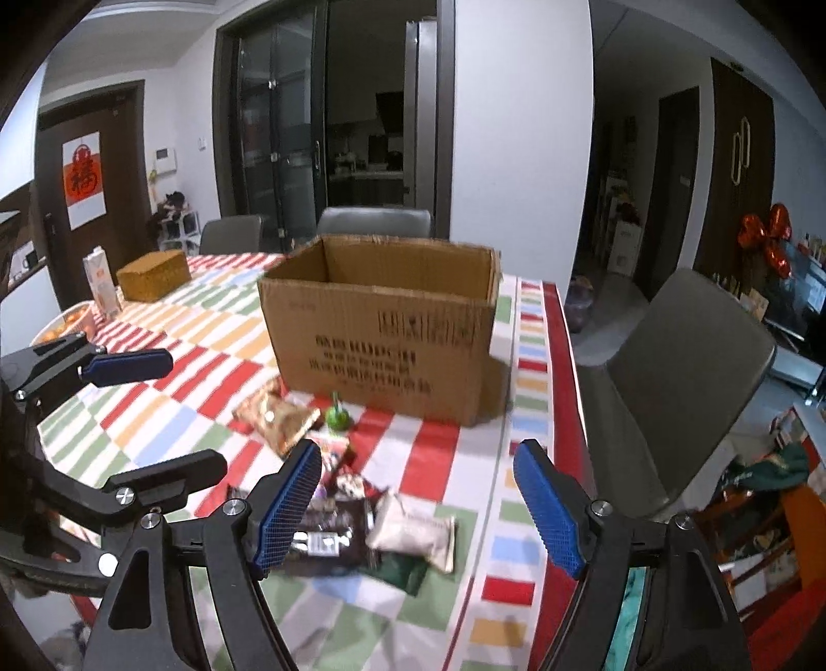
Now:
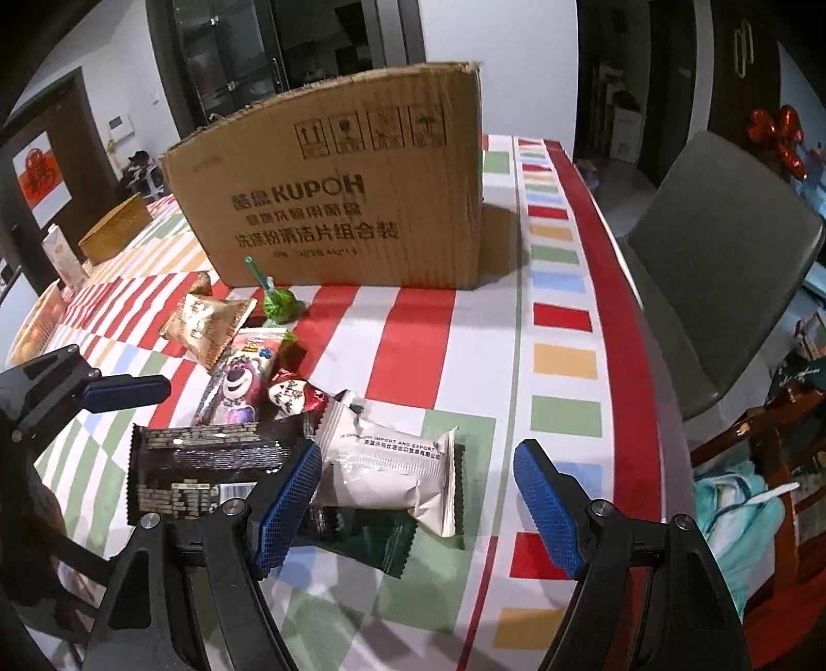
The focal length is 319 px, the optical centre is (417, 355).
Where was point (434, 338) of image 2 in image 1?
[444, 459]
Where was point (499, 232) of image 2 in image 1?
[495, 381]
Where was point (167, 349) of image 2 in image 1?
[232, 425]
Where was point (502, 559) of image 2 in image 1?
[477, 589]
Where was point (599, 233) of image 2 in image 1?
[568, 385]
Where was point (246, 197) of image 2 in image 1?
[328, 339]
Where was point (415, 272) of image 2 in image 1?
[435, 413]
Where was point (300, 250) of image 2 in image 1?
[358, 382]
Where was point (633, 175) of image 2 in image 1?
[628, 289]
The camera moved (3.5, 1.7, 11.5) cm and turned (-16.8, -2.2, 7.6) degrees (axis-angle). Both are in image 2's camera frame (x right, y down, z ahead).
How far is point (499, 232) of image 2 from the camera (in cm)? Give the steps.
In image 1: (495, 381)
Lens distortion: too large to triangulate
Estimated depth ≈ 26.7 cm
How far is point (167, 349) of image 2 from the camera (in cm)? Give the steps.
In image 1: (232, 425)
Lens distortion: too large to triangulate
Estimated depth ≈ 23.0 cm
